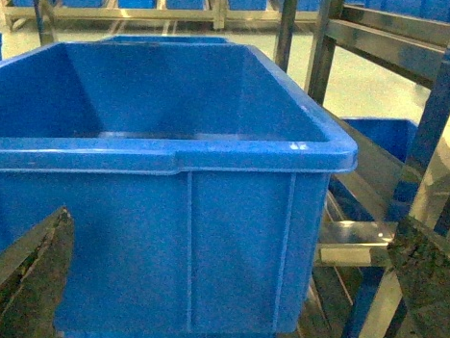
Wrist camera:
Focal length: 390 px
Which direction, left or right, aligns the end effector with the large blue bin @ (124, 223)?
left

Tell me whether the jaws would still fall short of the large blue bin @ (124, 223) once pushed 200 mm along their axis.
no

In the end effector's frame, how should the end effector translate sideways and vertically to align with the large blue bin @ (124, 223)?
61 mm to the left and 111 mm down

